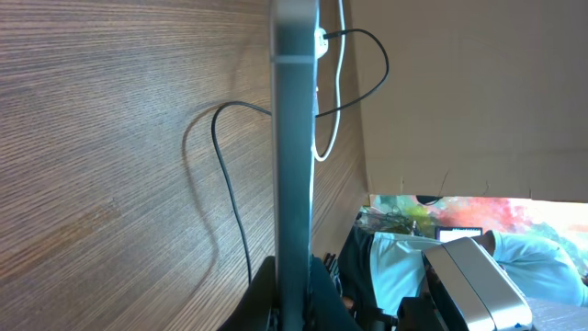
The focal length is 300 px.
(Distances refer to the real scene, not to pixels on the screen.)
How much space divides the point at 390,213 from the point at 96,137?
245.2 centimetres

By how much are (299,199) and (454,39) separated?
840 millimetres

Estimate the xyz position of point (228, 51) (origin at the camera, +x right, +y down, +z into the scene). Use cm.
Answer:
(-8.0, -13.9, 35.7)

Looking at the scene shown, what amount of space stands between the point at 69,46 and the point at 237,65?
193 mm

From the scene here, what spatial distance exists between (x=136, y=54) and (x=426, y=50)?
28.63 inches

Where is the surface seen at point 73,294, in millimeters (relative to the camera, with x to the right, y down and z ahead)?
(-159, 92, 212)

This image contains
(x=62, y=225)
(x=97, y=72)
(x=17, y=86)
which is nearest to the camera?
(x=17, y=86)

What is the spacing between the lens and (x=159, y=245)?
27.6 cm

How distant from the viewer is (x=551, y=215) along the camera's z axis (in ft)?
5.872

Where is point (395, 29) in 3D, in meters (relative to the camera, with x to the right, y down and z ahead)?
(0.264, -0.357, 0.774)

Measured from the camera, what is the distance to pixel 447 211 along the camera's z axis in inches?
90.47

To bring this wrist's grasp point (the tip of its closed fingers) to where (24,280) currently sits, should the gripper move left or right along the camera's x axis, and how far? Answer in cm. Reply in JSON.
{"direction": "left", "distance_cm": 17.0}

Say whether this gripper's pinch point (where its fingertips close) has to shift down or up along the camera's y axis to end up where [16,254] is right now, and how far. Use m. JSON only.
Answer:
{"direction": "down", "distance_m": 0.021}

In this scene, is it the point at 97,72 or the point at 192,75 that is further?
the point at 192,75

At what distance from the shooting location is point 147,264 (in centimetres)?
26.4

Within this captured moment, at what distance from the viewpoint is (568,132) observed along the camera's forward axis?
0.715 metres

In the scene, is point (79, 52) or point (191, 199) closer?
point (79, 52)

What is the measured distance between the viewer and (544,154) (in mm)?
752

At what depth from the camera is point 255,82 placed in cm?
40.9

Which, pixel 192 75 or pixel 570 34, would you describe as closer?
pixel 192 75

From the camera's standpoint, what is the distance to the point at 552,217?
1.792m

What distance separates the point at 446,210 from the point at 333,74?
2.025 metres

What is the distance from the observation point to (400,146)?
891mm

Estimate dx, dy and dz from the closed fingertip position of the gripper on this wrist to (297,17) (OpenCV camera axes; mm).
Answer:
(1, -59, -44)

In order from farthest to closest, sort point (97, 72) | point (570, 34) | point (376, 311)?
point (570, 34) → point (376, 311) → point (97, 72)

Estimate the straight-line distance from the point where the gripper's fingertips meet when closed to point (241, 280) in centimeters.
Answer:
32.1

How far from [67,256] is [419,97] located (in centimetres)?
82.9
